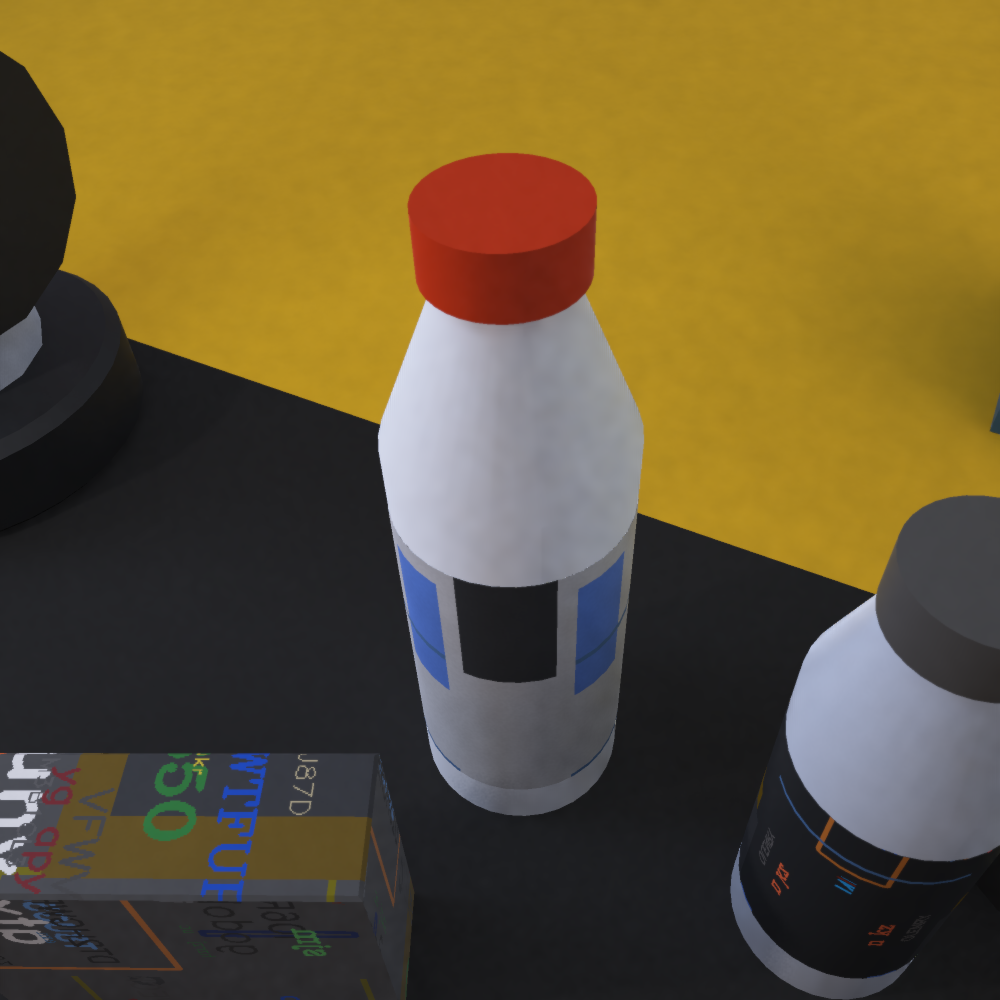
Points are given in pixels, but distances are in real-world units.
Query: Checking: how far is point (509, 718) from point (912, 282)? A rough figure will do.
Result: 164 cm
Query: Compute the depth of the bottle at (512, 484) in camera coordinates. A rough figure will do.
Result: 17 cm
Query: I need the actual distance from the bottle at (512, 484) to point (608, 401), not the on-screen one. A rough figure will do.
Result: 2 cm
